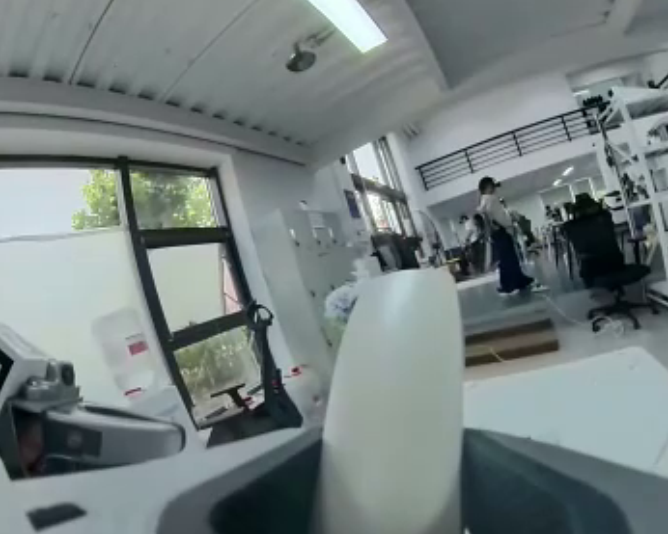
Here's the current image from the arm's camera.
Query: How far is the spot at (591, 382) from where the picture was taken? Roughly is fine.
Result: 0.4 m
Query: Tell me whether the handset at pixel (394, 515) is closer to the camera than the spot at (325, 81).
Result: Yes
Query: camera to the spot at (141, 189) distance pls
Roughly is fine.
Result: 2.3 m
